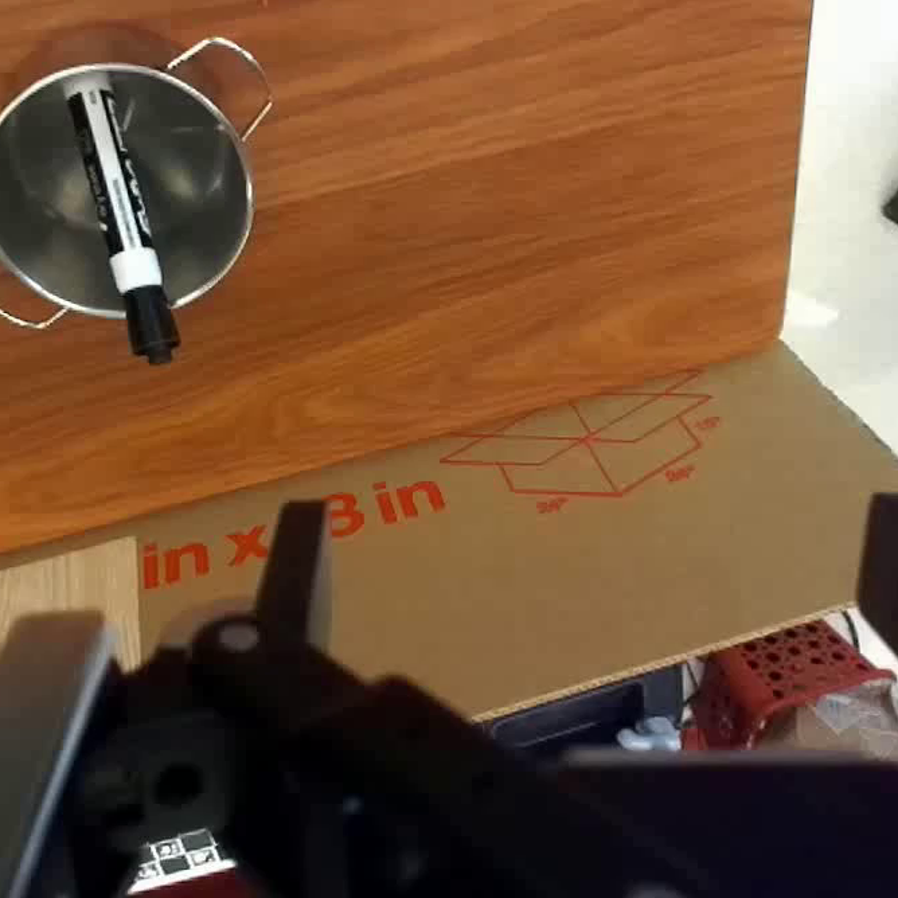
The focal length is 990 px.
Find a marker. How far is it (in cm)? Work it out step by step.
Position in the image: (109, 170)
Endpoints: (84, 74), (161, 363)
Apparent size = sqrt((161 - 84)^2 + (363 - 74)^2) = 299 px
True size: about 11.2 cm
Depth = focal length * true size / apparent size = 990 * 11.2 / 299 = 37.1 cm
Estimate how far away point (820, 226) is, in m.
1.377
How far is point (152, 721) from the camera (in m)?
0.105
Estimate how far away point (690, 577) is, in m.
0.434
